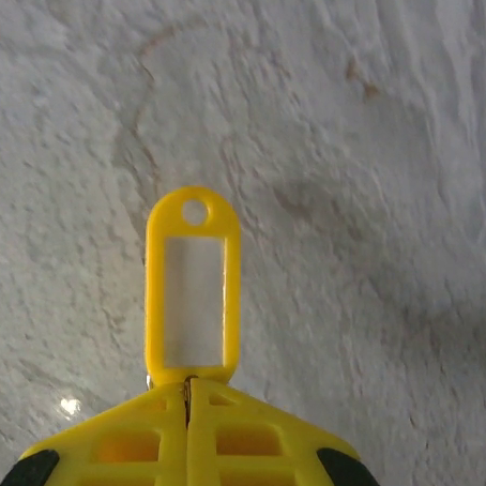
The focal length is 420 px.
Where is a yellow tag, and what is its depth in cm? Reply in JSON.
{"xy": [167, 223], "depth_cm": 9.8}
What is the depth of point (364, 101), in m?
0.106
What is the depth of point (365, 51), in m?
0.103
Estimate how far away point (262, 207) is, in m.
0.111
